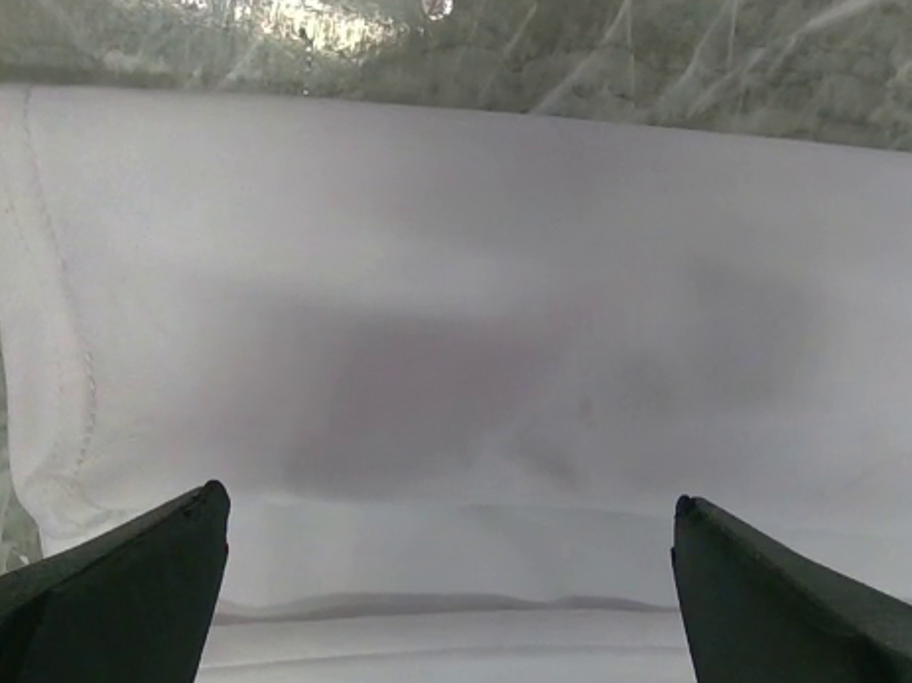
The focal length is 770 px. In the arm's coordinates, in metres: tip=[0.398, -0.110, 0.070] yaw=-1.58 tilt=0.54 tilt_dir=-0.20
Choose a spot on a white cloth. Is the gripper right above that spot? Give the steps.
White cloth: at (454, 343)
Where the gripper would land: (435, 411)
Gap right in the picture ≈ 0.005 m
Gap up in the picture ≈ 0.019 m
Picture right, in the arm's axes = (cos(yaw), sin(yaw)) = (cos(-1.58), sin(-1.58)) = (-0.009, -1.000)
Picture up, in the arm's axes = (-sin(yaw), cos(yaw)) = (1.000, -0.009)
Move = gap right × picture right + gap up × picture up = 0.005 × (-0.009, -1.000) + 0.019 × (1.000, -0.009) = (0.019, -0.005) m
Target = tip + move = (0.398, -0.110) + (0.019, -0.005) = (0.417, -0.115) m
Length of the move = √(0.019² + (-0.005)²) = 0.01965 m
Lined up (within 0.02 m)? 0.01965 < 0.02, so yes
